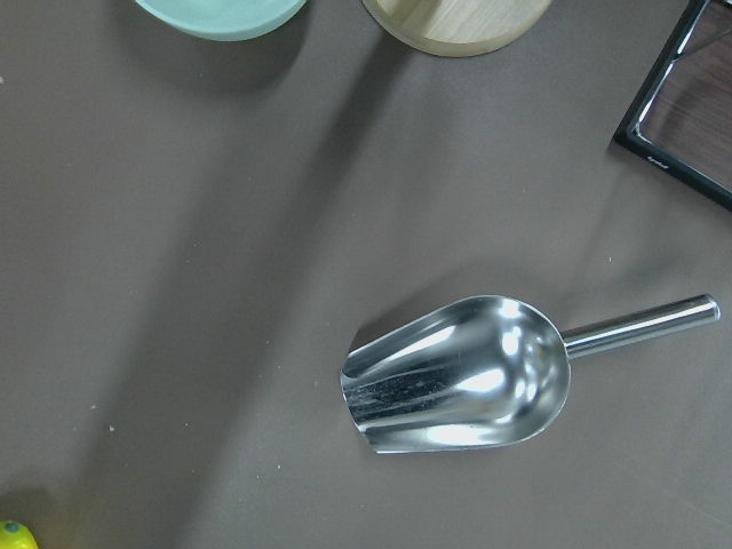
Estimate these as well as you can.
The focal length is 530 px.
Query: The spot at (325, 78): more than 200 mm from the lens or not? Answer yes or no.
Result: yes
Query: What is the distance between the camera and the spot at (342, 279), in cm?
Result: 36.9 cm
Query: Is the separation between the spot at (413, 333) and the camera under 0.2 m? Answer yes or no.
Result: no
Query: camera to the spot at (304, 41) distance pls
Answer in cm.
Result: 36.2 cm
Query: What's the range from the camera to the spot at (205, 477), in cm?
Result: 36.9 cm
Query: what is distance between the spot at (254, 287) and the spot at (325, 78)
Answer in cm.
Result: 15.2 cm
